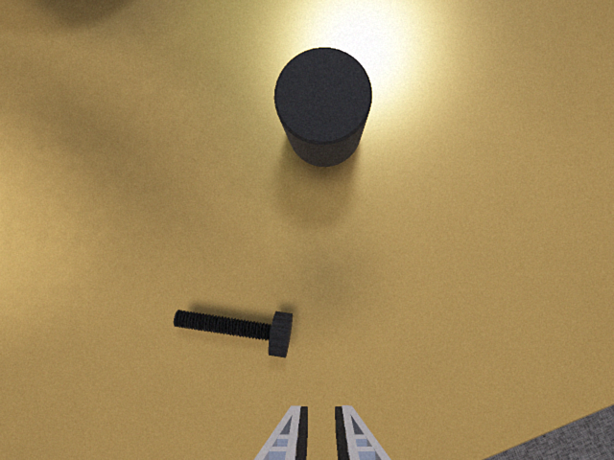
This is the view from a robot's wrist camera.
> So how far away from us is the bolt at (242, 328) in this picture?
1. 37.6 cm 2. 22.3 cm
2
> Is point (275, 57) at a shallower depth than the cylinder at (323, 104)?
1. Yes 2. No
2
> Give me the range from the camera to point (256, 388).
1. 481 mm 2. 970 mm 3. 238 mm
3
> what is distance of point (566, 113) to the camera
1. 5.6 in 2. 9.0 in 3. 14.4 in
2
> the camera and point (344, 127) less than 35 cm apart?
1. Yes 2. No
1
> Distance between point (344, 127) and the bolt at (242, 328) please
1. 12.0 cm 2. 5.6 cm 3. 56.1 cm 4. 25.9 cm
1
